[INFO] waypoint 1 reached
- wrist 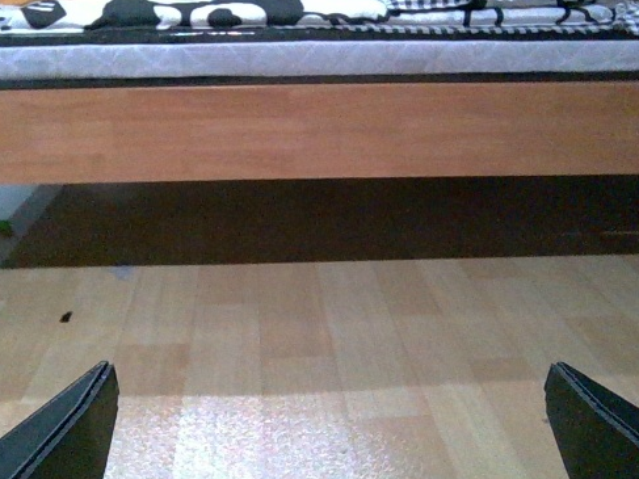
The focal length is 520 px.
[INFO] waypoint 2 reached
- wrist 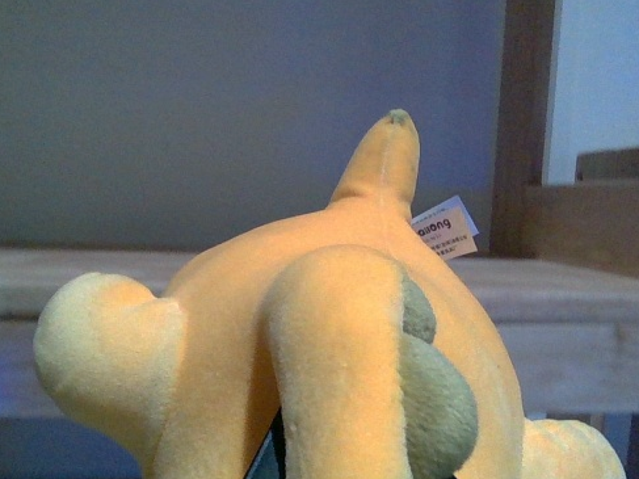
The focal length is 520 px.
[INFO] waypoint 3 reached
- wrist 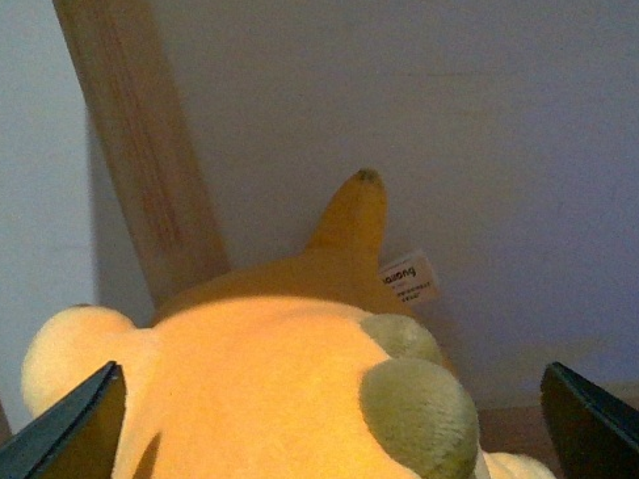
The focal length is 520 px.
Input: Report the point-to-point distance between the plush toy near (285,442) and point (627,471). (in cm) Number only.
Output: 5
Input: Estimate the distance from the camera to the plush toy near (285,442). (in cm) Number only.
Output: 9
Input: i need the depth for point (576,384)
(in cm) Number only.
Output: 10
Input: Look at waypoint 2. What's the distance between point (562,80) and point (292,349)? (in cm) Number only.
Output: 61
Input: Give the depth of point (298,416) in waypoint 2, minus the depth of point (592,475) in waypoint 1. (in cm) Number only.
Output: -2
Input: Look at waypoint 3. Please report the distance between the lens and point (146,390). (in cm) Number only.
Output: 12
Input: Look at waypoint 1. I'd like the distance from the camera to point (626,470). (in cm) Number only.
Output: 8
